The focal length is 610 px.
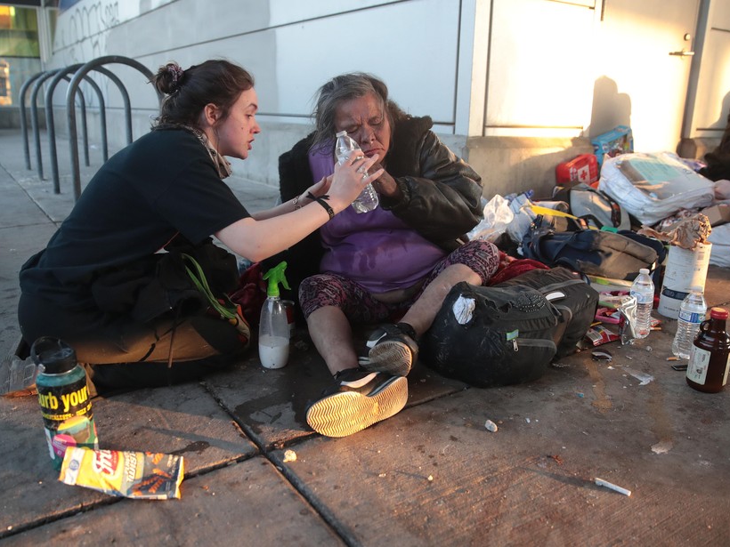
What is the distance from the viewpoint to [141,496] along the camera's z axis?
1718 millimetres

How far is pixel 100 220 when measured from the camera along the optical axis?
221 centimetres

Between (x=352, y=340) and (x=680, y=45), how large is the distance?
5448 millimetres

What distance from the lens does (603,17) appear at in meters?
5.34

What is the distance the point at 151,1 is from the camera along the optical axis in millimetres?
9220

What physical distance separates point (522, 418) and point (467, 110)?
2.94 m

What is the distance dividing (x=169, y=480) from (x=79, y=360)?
0.75 m

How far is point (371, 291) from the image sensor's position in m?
2.91

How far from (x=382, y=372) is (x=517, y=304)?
0.62 metres

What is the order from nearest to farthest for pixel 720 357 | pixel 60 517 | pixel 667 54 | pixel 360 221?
1. pixel 60 517
2. pixel 720 357
3. pixel 360 221
4. pixel 667 54

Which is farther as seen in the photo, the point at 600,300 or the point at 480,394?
the point at 600,300

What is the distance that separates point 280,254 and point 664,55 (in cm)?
507

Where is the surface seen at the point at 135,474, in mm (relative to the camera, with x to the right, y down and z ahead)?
(-668, 586, 1774)

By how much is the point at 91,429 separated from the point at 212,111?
120cm

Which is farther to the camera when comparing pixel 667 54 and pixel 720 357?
pixel 667 54

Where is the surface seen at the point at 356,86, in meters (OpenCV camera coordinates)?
(-0.04, -0.83, 2.70)

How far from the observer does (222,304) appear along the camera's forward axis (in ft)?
8.60

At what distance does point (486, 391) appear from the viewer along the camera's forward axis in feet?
7.96

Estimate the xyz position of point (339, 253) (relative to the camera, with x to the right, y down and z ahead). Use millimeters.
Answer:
(-123, -95, 2952)

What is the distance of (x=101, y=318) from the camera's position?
2270 millimetres

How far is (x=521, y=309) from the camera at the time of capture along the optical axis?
2.41 m

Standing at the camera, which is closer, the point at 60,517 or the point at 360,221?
the point at 60,517

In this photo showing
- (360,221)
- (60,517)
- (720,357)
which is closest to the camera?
(60,517)
